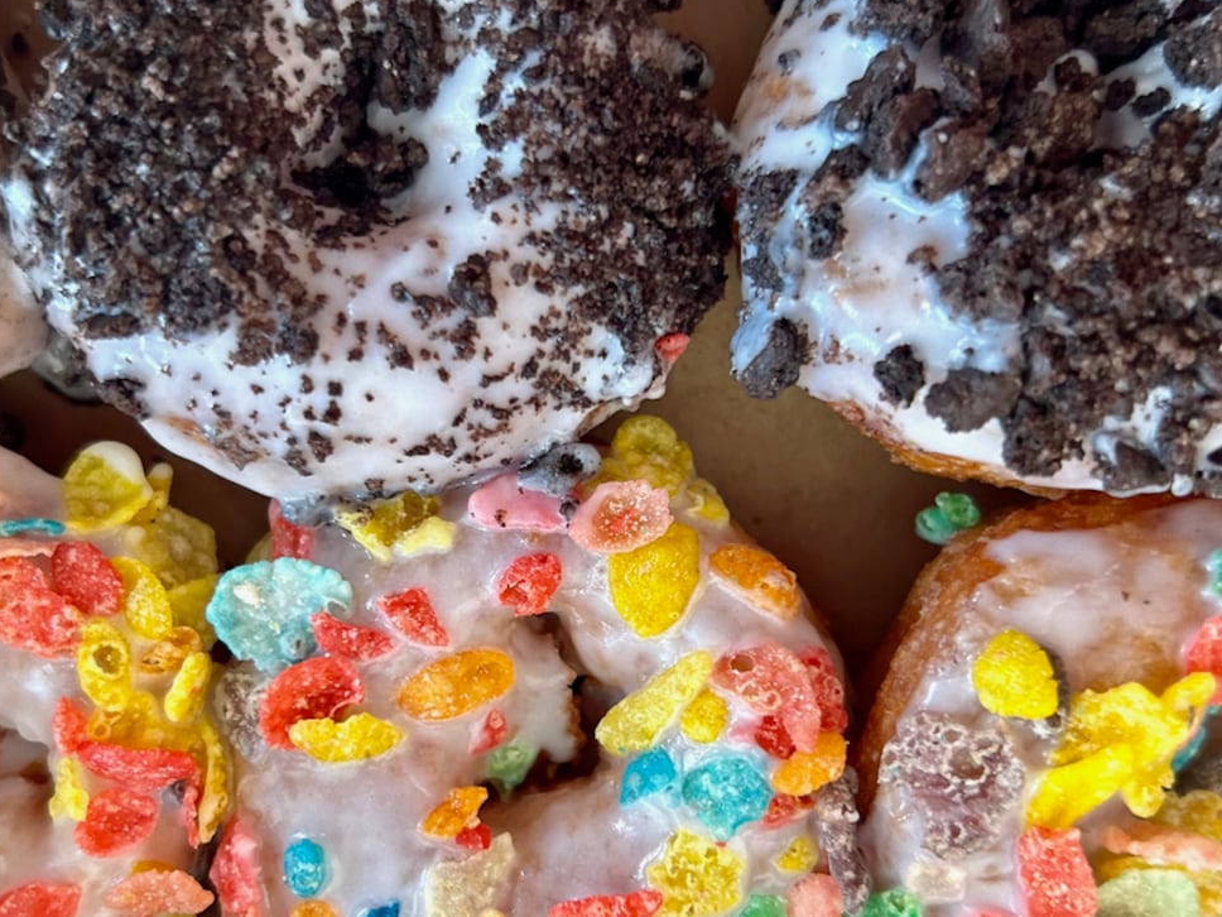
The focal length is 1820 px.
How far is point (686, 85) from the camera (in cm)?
25.4
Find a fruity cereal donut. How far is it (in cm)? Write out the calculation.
Pixel: (527, 695)
Opposite edges: (221, 701), (842, 711)
Size in pixels = √((842 - 221)² + (711 - 701)²) = 621 px
True size ≈ 8.9 cm
Distance = focal length × true size / size in pixels = 1820 × 8.9 / 621 = 26.1 cm
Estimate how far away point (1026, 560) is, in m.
0.258
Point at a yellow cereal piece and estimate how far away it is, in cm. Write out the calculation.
Pixel: (456, 685)
Opposite edges: (399, 705), (511, 665)
Size in pixels = √((511 - 399)² + (705 - 665)²) = 119 px
True size ≈ 1.7 cm
Distance = focal length × true size / size in pixels = 1820 × 1.7 / 119 = 26.0 cm
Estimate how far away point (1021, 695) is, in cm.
24.5
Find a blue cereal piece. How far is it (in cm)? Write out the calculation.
Pixel: (275, 610)
Opposite edges: (216, 629), (346, 584)
Size in pixels = √((346 - 216)² + (629 - 584)²) = 138 px
True size ≈ 2.0 cm
Distance = focal length × true size / size in pixels = 1820 × 2.0 / 138 = 26.4 cm
